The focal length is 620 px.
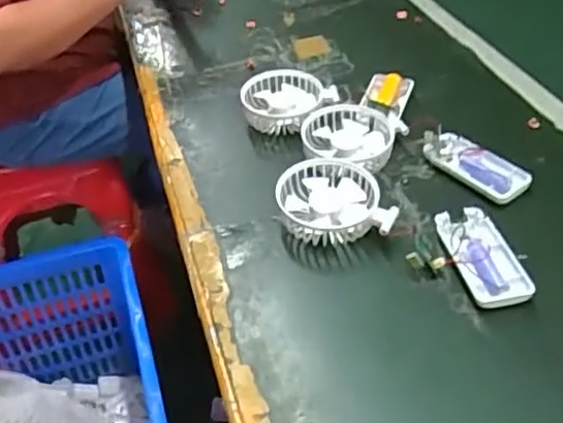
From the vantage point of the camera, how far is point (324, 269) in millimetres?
544

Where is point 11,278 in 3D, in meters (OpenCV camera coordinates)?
(-0.420, 0.104, 0.942)

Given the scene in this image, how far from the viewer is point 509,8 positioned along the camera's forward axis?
132.1 centimetres

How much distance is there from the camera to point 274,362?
1.560 ft

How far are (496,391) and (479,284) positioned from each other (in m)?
0.08

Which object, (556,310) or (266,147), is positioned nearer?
(556,310)

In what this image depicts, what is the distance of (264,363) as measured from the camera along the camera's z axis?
0.48 metres

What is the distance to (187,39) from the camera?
833mm

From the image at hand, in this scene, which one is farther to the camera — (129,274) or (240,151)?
(129,274)

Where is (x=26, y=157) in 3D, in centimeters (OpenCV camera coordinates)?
(-40.5, -8.5, 94.7)

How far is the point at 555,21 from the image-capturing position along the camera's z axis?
51.90 inches

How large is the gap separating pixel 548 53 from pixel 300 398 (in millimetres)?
1193

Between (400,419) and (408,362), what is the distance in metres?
0.04

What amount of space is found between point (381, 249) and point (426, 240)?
39 millimetres

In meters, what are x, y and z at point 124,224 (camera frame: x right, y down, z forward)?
(-0.282, 0.023, 1.098)

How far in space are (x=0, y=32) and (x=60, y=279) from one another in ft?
1.35

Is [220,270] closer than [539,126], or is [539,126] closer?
[220,270]

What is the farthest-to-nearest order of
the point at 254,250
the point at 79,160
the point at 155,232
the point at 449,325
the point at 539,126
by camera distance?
1. the point at 155,232
2. the point at 79,160
3. the point at 539,126
4. the point at 254,250
5. the point at 449,325

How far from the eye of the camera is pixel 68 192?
3.384ft

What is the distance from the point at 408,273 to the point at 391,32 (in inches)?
16.52

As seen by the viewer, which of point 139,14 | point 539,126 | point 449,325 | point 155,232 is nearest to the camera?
point 449,325

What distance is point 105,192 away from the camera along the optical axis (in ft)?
3.45

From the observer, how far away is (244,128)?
2.226 ft
